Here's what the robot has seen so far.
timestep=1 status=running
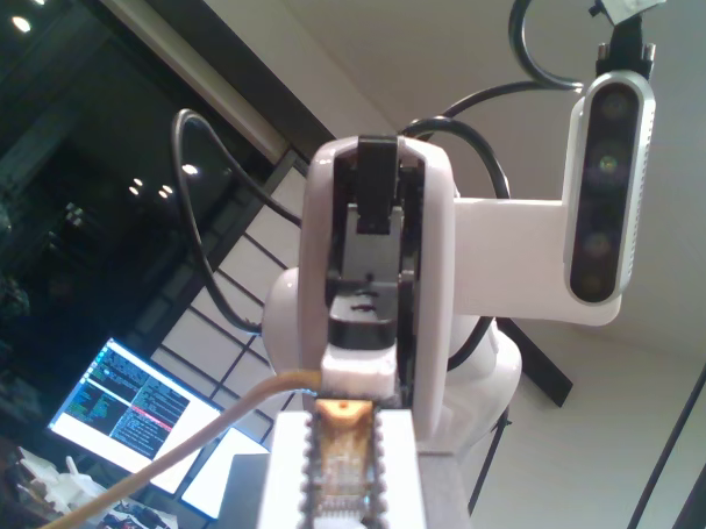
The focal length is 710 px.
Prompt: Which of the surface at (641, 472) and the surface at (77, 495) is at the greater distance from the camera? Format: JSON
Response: {"result": "surface at (641, 472)"}

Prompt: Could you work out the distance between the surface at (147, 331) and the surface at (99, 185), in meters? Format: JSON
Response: {"result_m": 0.62}

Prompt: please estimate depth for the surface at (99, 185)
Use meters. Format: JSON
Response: {"result_m": 2.89}

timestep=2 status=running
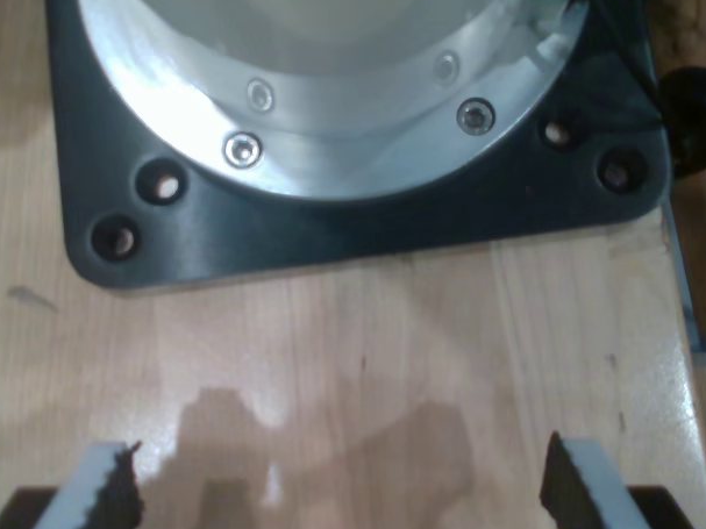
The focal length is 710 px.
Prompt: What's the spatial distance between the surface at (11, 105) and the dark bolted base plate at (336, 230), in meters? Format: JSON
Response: {"result_m": 0.09}

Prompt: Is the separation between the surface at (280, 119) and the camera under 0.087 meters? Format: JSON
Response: {"result": false}

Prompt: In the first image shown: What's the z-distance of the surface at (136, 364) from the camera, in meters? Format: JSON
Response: {"result_m": 2.43}

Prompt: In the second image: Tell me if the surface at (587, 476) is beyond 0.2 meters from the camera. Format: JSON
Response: {"result": false}

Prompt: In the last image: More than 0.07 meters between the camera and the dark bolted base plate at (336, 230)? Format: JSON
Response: {"result": true}

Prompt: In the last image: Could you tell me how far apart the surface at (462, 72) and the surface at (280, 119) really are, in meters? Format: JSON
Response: {"result_m": 0.04}

